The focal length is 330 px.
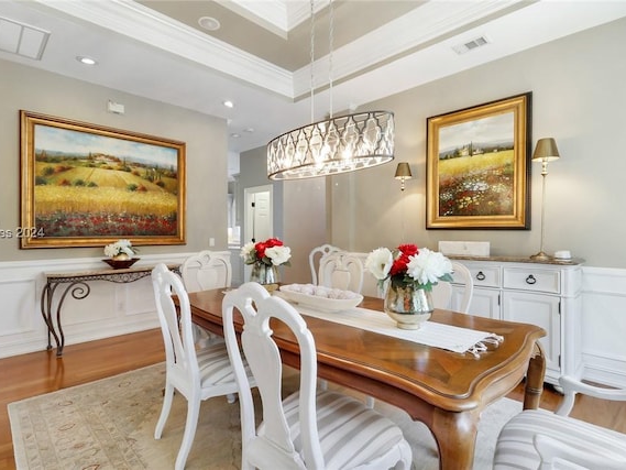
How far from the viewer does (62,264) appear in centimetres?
343

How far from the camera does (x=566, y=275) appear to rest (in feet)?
7.89

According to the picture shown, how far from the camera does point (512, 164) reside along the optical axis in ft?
9.81

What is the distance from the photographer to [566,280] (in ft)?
7.89

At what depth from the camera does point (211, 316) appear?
1.86 metres

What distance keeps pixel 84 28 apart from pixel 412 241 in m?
3.62

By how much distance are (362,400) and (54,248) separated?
3.35m

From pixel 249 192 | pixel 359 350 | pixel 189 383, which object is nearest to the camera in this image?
pixel 359 350

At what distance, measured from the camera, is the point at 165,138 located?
13.8ft

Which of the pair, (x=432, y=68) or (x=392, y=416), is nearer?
(x=392, y=416)

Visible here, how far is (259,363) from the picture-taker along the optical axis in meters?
1.17

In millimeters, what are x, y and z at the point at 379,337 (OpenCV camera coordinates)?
(295, 457, 1480)

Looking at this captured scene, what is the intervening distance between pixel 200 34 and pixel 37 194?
7.38 ft

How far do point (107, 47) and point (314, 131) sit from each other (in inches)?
87.4

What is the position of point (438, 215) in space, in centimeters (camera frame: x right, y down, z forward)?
(133, -21, 351)

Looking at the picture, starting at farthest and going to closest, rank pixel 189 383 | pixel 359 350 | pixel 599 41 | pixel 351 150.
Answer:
pixel 599 41 > pixel 351 150 > pixel 189 383 > pixel 359 350

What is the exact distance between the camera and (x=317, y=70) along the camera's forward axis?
3.77 m

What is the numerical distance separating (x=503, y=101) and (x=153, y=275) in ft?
10.6

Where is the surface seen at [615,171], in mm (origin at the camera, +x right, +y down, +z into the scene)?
(2316, -489, 2541)

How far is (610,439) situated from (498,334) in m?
0.48

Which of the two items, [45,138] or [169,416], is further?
[45,138]

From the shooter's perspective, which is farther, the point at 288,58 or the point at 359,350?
the point at 288,58

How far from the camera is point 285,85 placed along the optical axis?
158 inches
